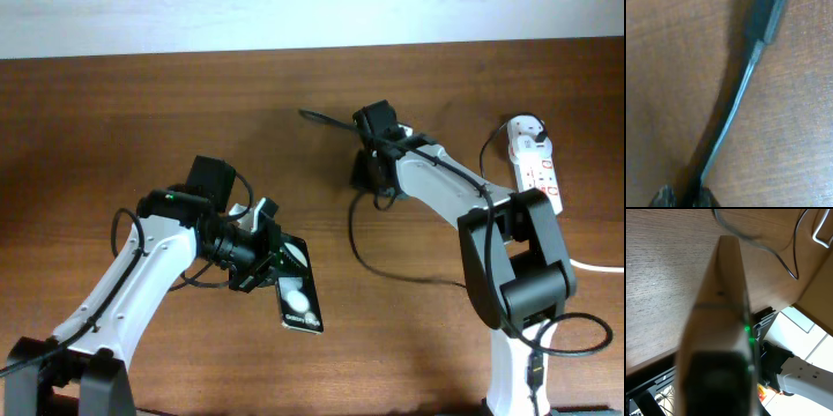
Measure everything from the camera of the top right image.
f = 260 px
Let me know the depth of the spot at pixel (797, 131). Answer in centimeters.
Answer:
Around 9.7cm.
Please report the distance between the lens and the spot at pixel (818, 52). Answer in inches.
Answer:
Approximately 3.7in.
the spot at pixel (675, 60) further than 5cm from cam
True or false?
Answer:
True
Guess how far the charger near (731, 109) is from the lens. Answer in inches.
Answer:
It's about 3.8in away.
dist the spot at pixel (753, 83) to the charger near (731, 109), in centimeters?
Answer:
I'd say 1.2cm.
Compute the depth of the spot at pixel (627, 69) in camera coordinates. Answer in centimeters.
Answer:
Roughly 9.4cm from the viewpoint.
